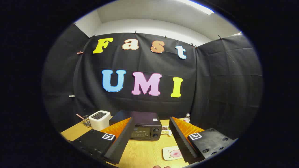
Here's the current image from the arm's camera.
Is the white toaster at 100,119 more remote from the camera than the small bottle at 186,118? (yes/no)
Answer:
No
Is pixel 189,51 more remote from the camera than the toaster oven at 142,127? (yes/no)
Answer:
Yes
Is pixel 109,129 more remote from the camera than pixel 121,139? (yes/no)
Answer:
Yes
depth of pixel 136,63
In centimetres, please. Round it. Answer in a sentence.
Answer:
Seen from the camera, pixel 136,63 lies at a depth of 89 cm.
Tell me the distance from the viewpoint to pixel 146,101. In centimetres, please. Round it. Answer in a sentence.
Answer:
Pixel 146,101 is at a depth of 90 cm.
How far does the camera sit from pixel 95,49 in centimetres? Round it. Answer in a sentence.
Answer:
The picture puts pixel 95,49 at a depth of 76 cm.
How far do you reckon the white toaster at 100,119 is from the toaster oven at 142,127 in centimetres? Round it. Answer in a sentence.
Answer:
The 3D distance between the white toaster at 100,119 and the toaster oven at 142,127 comes to 29 cm.
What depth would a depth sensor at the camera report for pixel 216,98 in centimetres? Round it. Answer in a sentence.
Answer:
Pixel 216,98 lies at roughly 75 cm from the camera.
